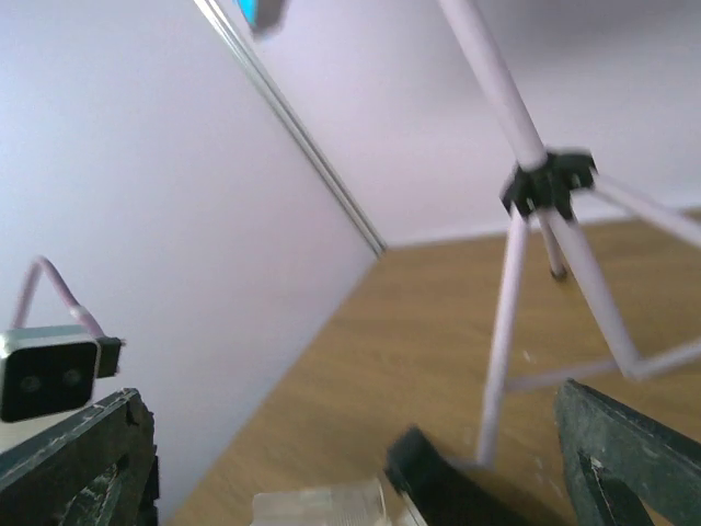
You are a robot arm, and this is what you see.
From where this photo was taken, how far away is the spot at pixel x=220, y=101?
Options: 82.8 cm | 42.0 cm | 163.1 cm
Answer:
82.8 cm
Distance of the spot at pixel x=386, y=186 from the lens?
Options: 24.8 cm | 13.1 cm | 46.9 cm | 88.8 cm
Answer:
88.8 cm
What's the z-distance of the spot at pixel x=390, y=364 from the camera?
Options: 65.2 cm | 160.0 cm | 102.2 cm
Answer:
65.2 cm
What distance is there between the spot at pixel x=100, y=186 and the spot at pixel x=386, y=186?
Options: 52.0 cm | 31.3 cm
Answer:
52.0 cm
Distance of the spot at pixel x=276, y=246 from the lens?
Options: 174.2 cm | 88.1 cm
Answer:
88.1 cm
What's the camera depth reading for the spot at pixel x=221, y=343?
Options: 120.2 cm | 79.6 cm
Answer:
79.6 cm
